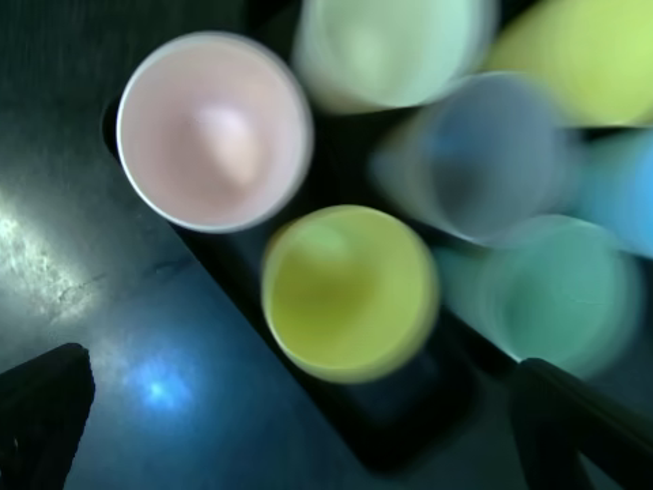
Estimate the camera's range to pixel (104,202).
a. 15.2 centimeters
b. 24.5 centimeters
b. 24.5 centimeters
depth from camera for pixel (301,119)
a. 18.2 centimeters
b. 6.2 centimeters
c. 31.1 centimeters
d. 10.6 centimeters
a. 18.2 centimeters
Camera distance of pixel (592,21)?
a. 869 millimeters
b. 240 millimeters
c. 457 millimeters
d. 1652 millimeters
b. 240 millimeters
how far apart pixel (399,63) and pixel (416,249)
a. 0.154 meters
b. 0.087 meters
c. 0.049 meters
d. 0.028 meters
b. 0.087 meters
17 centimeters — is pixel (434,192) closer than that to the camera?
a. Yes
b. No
b. No
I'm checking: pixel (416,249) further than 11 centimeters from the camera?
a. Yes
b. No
a. Yes
